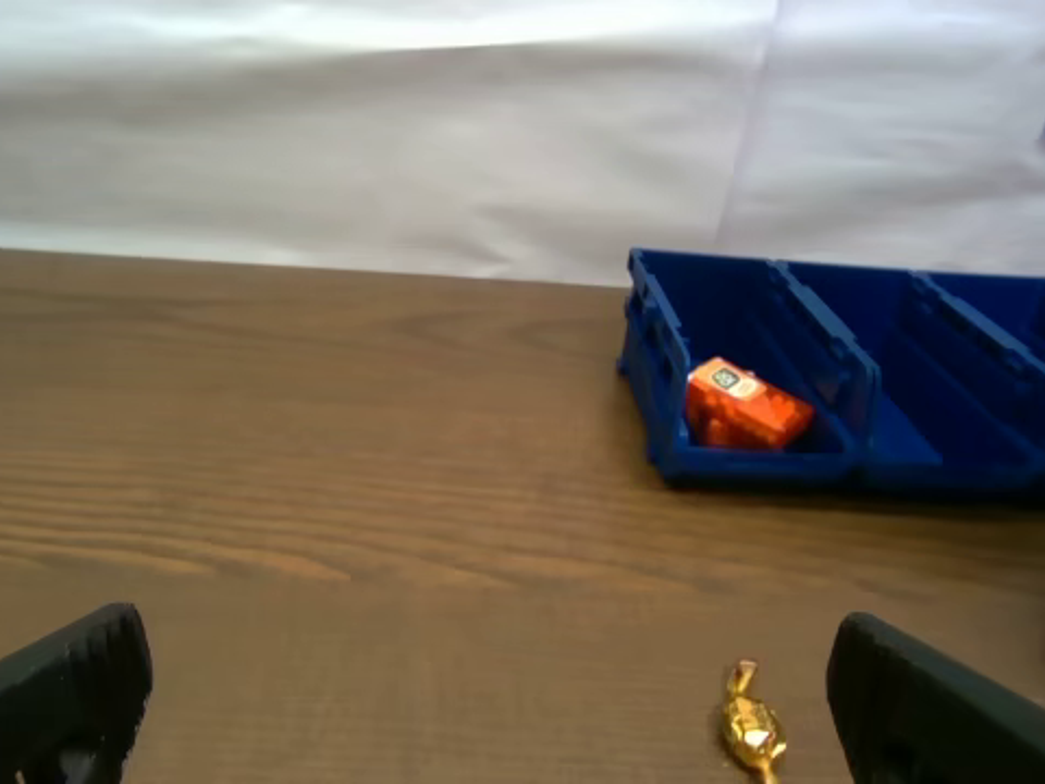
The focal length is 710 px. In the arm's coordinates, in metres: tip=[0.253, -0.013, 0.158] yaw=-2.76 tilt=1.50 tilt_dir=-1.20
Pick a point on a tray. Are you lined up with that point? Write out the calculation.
Tray: at (969, 464)
Going straight down, the gripper lands: below the image
Offset right in the image ≈ 0.256 m
Offset up in the image ≈ 0.249 m
Image right, in the arm's axes = (cos(yaw), sin(yaw)) = (cos(-2.76), sin(-2.76)) = (-0.928, -0.372)
Image up, in the arm's axes = (-sin(yaw), cos(yaw)) = (0.372, -0.928)
Move = offset right × image right + offset up × image up = 0.256 × (-0.928, -0.372) + 0.249 × (0.372, -0.928) = (-0.145, -0.326) m
Goal = tip + move = (0.253, -0.013) + (-0.145, -0.326) = (0.108, -0.339) m
Distance to move = √((-0.145)² + (-0.326)²) = 0.357 m
Lined up (within 0.02 m)? 0.357 ≥ 0.02, so no
